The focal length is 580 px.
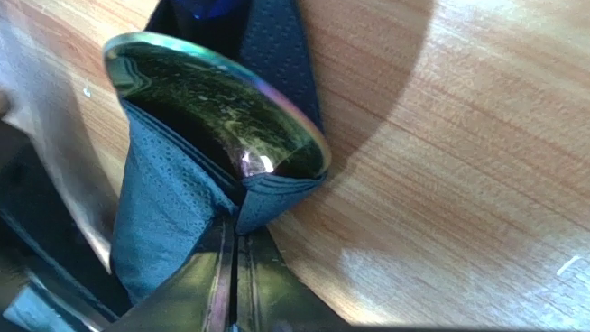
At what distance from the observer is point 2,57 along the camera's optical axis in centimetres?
19.3

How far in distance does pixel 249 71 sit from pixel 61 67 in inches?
3.57

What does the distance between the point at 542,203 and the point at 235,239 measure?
6.4 cm

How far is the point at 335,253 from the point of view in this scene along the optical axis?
13.3 cm

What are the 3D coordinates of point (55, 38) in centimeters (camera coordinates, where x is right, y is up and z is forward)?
(-6.8, 3.6, 15.9)

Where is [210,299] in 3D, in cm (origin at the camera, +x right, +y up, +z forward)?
(-1.4, -2.1, 9.3)

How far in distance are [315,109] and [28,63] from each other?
0.395 ft

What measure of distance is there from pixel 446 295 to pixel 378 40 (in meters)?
0.055

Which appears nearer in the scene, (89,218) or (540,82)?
(540,82)

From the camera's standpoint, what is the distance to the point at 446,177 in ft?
0.325

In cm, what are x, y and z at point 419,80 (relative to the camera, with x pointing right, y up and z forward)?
(1.9, 1.3, 9.1)

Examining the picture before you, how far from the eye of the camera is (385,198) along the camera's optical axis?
112mm

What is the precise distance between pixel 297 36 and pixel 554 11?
0.039m

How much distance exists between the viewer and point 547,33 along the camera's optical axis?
0.245ft

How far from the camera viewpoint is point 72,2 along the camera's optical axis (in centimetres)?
14.1

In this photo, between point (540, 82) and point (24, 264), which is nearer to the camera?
point (540, 82)

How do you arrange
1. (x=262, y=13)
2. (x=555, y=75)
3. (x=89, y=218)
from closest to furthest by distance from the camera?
(x=555, y=75) < (x=262, y=13) < (x=89, y=218)

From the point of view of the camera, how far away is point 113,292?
0.638 ft

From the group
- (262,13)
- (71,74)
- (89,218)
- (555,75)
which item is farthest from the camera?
(89,218)

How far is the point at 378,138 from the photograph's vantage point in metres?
0.104

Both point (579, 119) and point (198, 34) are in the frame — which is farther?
point (198, 34)

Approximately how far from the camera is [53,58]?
0.551 ft

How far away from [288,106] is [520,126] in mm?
38
